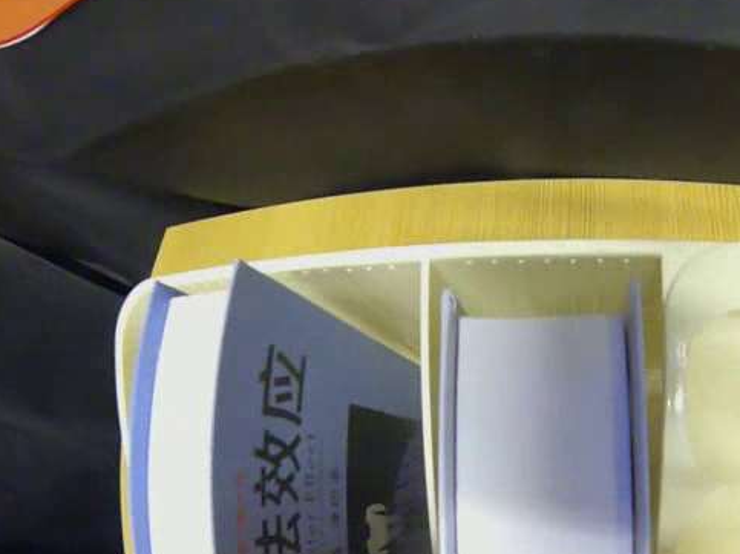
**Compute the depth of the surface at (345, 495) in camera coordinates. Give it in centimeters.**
In this image, the depth of the surface at (345, 495) is roughly 14.6 cm.

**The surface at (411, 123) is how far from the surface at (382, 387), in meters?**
The distance of the surface at (382, 387) from the surface at (411, 123) is about 0.228 m.

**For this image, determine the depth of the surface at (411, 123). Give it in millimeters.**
Relative to the camera, the surface at (411, 123) sits at a depth of 335 mm.

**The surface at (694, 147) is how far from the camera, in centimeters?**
The camera is separated from the surface at (694, 147) by 28.7 cm.

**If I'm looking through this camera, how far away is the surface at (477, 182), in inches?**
From the lens, the surface at (477, 182) is about 15.8 in away.

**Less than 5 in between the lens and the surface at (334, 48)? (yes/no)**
no

